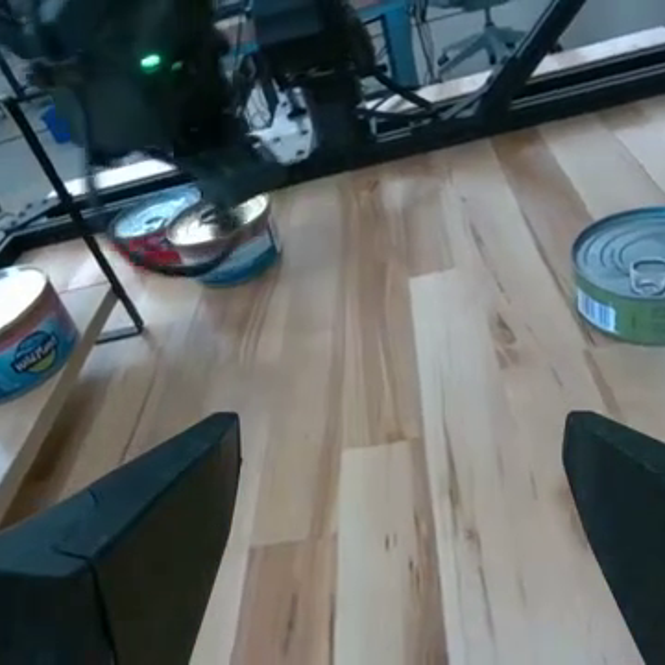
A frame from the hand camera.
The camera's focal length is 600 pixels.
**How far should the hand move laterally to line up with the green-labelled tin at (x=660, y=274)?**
right by 5.7 inches

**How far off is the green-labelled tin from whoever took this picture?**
approx. 12.0 inches

